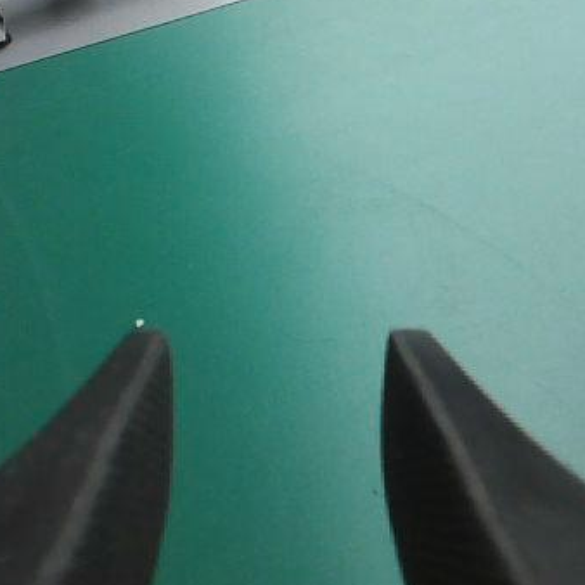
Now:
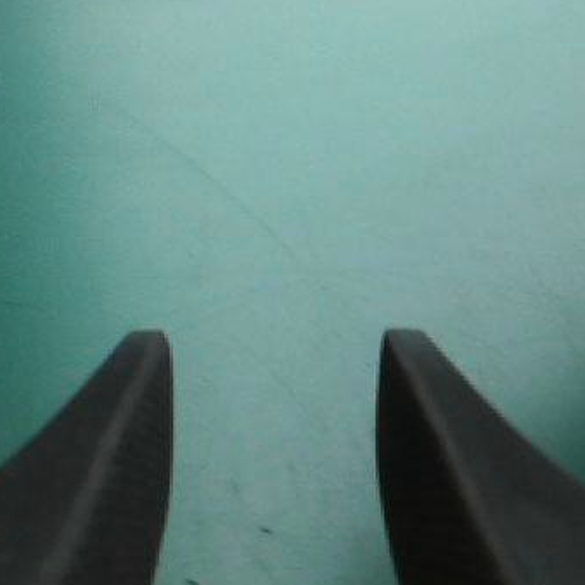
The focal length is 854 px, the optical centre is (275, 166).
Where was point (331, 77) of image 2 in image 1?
[548, 116]
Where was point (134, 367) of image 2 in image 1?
on the gripper
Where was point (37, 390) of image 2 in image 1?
[331, 410]
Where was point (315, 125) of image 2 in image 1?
[540, 161]
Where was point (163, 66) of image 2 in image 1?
[392, 130]
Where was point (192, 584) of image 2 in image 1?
hidden
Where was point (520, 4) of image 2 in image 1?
out of view
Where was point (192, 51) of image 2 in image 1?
[416, 113]
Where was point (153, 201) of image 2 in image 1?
[402, 245]
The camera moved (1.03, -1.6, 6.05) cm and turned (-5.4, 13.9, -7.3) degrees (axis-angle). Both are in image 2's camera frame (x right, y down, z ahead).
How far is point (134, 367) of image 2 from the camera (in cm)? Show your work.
Match in image 1: it moves with the camera, so can't triangulate
Estimated depth ≈ 10.3 cm
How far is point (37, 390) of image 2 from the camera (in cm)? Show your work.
Match in image 1: (331, 410)
Lens distortion: small
Corrected for the turn = (331, 410) rotated by (5.4, -13.9, 7.3) degrees = (97, 320)
Parallax in y = 320 − 390 = -70 px
Pixels from centre = 320 − 166 = 154 px
Depth = (focal length × move down − pixels from centre × move ahead) ÷ parallax = (854 × (-1.6) − 154 × 6.05) ÷ (-70) = (-1366.4 − 931.7) ÷ (-70) = -2298.1 ÷ (-70) = 32.8 cm
